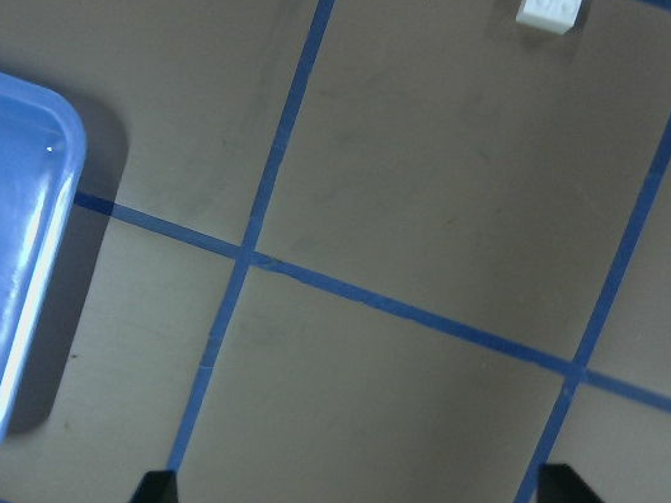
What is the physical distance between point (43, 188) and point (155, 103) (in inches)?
3.91

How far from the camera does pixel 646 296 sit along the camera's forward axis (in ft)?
1.307

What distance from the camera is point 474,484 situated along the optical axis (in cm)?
41.2

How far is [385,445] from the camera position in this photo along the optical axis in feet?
1.352

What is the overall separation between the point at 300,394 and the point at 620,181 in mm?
256

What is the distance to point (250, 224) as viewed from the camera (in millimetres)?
404

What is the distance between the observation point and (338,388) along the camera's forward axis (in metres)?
0.410

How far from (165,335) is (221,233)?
3.30 inches

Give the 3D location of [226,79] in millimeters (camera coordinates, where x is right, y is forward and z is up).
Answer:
(-73, 398, 116)

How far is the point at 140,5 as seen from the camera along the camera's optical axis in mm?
396

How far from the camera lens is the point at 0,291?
0.413 meters

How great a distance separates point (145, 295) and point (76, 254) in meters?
0.056

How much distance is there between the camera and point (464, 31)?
391mm

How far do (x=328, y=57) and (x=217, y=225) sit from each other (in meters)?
0.134

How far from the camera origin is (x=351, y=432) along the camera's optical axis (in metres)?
0.412

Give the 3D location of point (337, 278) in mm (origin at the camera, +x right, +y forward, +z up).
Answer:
(1, 405, -19)

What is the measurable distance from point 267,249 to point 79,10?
20.6 cm

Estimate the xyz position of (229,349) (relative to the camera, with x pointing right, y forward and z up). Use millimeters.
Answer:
(-75, 411, -69)

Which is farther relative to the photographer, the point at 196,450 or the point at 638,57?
the point at 196,450
